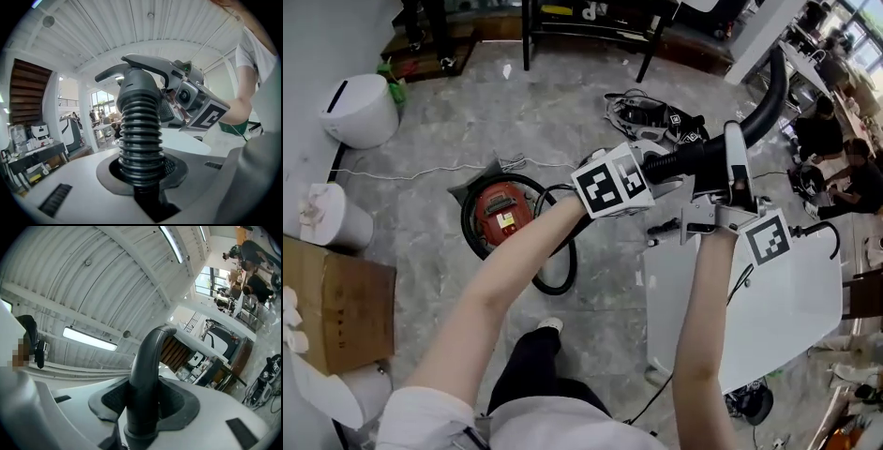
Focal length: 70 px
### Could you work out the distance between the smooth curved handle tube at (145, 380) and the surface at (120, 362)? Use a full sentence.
The real-world distance between the smooth curved handle tube at (145, 380) and the surface at (120, 362) is approximately 9.2 ft.

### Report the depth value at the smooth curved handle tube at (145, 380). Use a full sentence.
Measured from the camera, the smooth curved handle tube at (145, 380) is 0.3 ft away.

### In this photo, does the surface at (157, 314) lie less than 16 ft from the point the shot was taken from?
yes

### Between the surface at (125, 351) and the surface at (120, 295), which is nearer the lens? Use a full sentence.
When the surface at (120, 295) and the surface at (125, 351) are compared by distance to the camera, the closer is the surface at (120, 295).

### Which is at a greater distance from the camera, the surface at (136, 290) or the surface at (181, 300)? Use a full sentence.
When the surface at (136, 290) and the surface at (181, 300) are compared by camera distance, the farther is the surface at (181, 300).

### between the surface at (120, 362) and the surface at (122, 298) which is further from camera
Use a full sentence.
When the surface at (120, 362) and the surface at (122, 298) are compared by camera distance, the farther is the surface at (120, 362).

